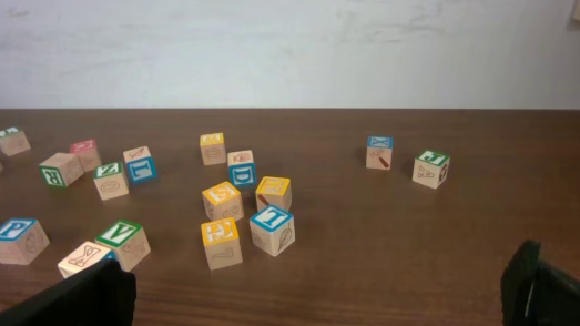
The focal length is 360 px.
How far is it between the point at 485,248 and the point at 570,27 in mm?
409

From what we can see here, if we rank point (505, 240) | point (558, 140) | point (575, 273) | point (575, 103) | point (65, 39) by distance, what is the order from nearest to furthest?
point (575, 273) → point (505, 240) → point (558, 140) → point (575, 103) → point (65, 39)

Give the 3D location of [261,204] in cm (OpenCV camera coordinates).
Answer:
(-2.9, 4.3, 37.6)

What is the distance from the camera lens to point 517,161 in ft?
1.47

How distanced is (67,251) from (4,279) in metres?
0.05

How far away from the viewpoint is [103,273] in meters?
0.08

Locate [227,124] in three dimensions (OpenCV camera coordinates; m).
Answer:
(-0.101, -0.063, 0.590)

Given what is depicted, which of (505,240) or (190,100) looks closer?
(505,240)

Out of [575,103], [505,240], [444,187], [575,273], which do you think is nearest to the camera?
[575,273]

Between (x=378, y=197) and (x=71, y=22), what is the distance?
0.57 meters

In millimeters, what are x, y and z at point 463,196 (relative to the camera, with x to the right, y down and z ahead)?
(193, 38, 395)

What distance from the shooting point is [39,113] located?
0.68 meters

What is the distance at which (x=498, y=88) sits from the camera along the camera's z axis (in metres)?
0.57

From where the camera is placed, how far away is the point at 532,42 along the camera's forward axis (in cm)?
52.7

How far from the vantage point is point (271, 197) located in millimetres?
368

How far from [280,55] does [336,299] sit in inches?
16.32

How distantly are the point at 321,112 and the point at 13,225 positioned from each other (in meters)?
0.44

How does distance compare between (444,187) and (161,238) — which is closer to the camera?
(161,238)

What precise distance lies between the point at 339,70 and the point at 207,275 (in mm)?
397

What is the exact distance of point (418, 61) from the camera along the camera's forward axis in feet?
1.85

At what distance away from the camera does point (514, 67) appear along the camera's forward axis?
549 millimetres

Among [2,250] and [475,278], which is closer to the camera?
[475,278]

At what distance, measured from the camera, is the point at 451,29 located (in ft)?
1.75
